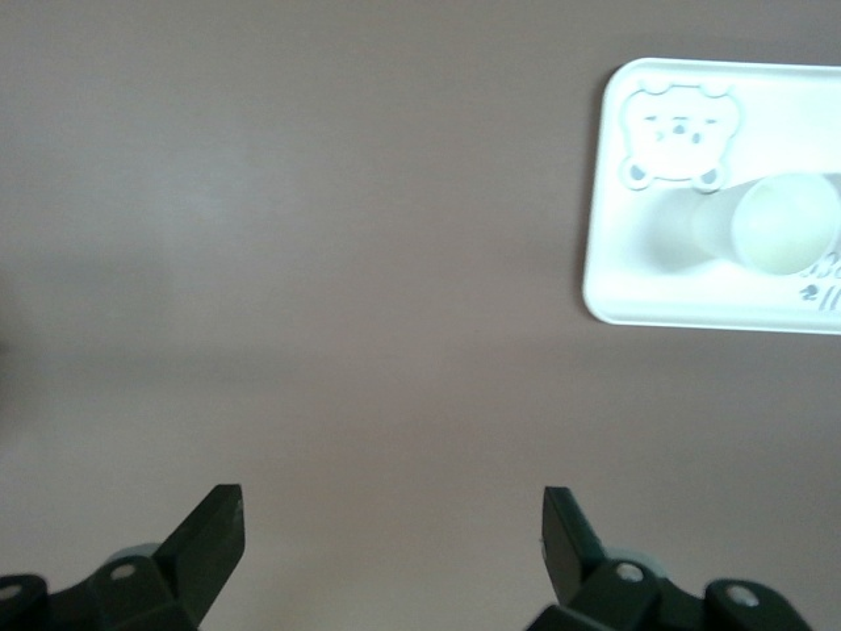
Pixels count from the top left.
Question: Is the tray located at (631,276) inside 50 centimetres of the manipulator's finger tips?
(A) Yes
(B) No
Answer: (A)

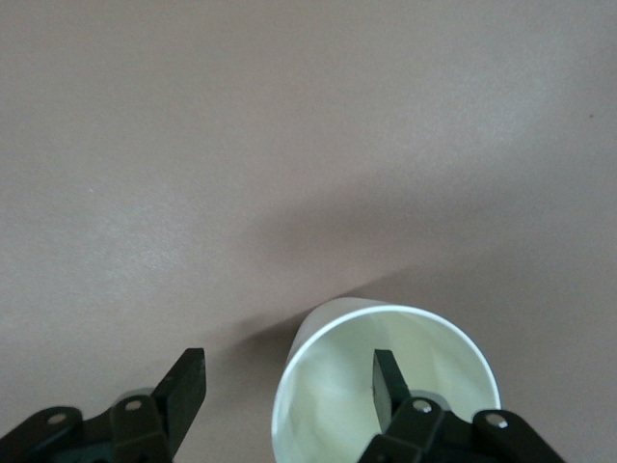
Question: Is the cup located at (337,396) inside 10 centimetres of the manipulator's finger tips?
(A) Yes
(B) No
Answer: (A)

